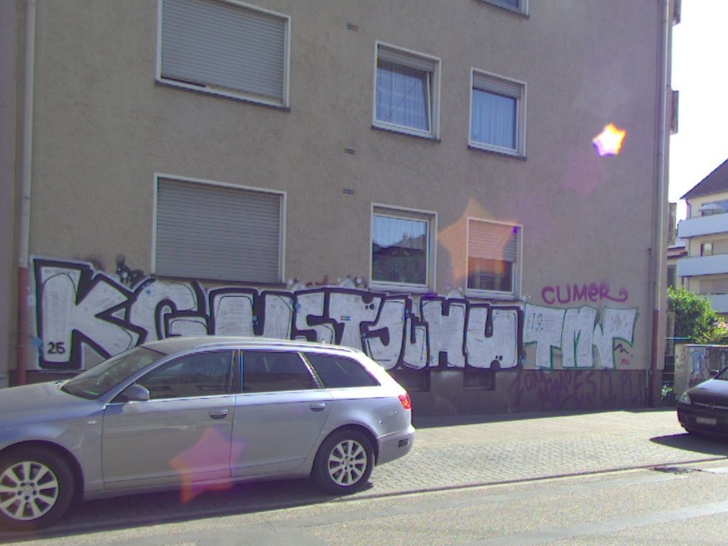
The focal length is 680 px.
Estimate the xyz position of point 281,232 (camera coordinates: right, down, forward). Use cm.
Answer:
(-133, -62, 1127)

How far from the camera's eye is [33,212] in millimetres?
9446

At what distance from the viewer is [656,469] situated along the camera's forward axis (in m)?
7.97

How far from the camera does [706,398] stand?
35.2 ft

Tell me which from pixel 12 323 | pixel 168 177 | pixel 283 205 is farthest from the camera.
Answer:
pixel 283 205

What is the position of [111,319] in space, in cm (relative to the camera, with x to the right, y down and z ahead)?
(-363, 66, 988)

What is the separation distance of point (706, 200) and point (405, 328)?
4377 cm

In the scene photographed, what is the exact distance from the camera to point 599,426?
37.2 feet

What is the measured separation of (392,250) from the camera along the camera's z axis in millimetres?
14687

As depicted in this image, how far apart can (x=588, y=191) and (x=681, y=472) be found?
806cm

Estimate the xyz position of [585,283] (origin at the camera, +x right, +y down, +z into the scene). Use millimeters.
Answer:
(4761, 231, 14633)

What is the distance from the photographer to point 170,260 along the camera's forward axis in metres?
10.4

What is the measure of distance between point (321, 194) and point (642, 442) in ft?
20.7

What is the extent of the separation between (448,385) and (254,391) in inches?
278

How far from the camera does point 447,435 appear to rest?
985cm

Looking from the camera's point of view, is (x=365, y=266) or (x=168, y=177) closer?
(x=168, y=177)

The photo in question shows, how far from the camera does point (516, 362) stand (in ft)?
44.6

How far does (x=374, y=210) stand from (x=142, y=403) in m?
7.23

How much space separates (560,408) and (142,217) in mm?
8653

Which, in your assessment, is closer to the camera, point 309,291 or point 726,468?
point 726,468

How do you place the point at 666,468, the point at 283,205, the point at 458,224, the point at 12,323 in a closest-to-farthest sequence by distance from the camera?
the point at 666,468 < the point at 12,323 < the point at 283,205 < the point at 458,224

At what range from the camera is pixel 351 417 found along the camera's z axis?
6.78 m
